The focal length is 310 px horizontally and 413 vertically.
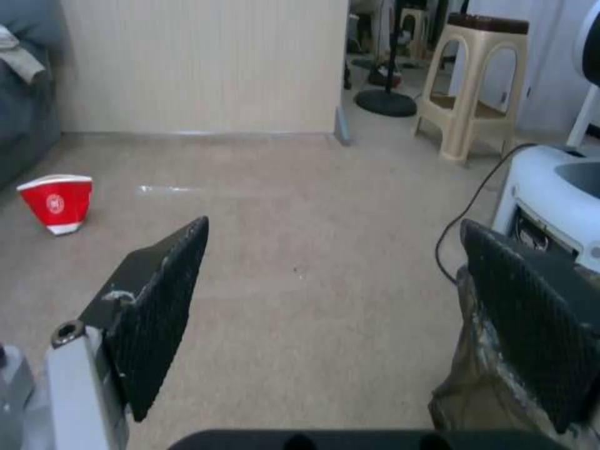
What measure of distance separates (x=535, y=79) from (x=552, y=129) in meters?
0.253

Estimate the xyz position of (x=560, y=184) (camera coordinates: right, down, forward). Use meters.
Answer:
(0.599, -0.075, 0.692)

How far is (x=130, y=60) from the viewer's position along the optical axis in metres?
1.199

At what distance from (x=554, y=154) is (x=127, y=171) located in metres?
1.291

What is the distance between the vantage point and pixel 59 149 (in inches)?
44.46

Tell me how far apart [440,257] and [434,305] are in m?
0.171

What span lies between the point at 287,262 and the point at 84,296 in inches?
17.69

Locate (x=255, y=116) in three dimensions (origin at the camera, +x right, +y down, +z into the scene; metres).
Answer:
(-0.199, -0.379, 1.379)

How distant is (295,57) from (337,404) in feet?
3.687

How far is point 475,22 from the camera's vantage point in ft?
3.948

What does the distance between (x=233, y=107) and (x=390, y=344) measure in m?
1.039

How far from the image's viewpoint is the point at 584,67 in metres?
0.648

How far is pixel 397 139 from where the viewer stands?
1.530m

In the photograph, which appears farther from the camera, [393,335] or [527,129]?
[527,129]

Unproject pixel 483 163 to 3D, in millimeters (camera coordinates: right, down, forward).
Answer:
(853, -226, 1402)

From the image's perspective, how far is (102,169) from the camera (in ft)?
3.422

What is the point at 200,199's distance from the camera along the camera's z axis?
960mm

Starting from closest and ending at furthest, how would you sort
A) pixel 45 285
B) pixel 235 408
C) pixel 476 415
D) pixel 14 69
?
1. pixel 476 415
2. pixel 235 408
3. pixel 45 285
4. pixel 14 69

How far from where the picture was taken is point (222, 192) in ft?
3.295

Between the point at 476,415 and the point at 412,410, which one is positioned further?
the point at 412,410

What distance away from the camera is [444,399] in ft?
1.241

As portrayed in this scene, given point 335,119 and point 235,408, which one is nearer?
point 235,408

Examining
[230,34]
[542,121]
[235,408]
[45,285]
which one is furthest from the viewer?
[542,121]
